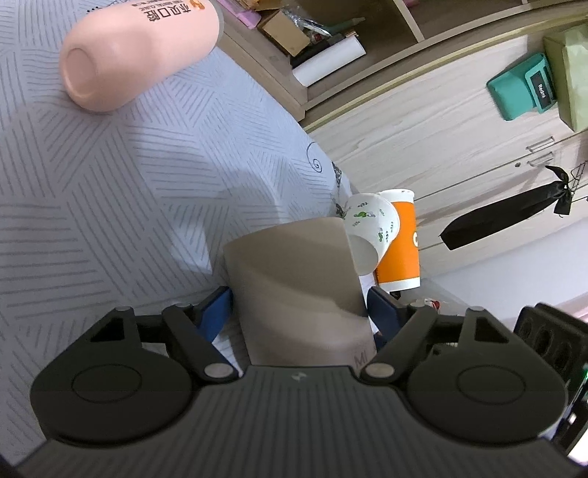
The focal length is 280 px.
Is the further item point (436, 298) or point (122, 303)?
point (436, 298)

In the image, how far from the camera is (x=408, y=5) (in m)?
0.52

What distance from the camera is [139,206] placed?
0.436 feet

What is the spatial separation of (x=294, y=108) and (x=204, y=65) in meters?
0.40

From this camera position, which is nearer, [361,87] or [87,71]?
[87,71]

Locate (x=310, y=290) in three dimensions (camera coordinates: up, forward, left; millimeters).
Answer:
(-29, 124, -6)

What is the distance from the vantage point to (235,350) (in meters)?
0.15

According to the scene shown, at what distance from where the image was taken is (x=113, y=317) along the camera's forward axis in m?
0.08

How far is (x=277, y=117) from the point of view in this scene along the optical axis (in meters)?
0.28

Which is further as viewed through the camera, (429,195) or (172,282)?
(429,195)

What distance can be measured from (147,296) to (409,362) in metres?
0.12

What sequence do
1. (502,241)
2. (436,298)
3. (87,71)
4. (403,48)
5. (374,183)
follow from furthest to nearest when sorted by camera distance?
(436,298), (502,241), (374,183), (403,48), (87,71)

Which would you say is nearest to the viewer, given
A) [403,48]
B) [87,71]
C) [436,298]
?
[87,71]

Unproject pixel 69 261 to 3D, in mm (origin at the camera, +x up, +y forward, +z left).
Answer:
(-16, 93, 104)

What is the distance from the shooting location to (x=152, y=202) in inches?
5.55

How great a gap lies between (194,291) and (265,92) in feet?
0.76

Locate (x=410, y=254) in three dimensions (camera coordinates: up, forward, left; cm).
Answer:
(-3.7, 34.8, -15.3)

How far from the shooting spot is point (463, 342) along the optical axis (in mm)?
66

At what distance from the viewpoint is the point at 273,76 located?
0.52 meters

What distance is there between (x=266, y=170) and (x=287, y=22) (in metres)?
0.51

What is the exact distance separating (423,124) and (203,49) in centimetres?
54.2

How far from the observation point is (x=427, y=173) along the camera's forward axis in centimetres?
67.9

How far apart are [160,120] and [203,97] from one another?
5.6cm
